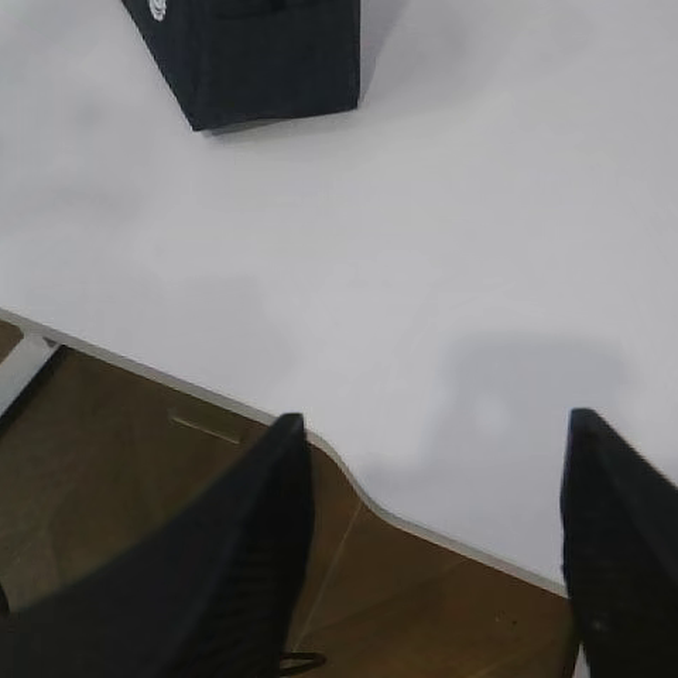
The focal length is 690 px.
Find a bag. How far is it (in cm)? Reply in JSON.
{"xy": [238, 60], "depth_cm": 43.9}
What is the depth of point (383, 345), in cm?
39.9
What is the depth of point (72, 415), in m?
1.26
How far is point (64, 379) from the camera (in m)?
1.31
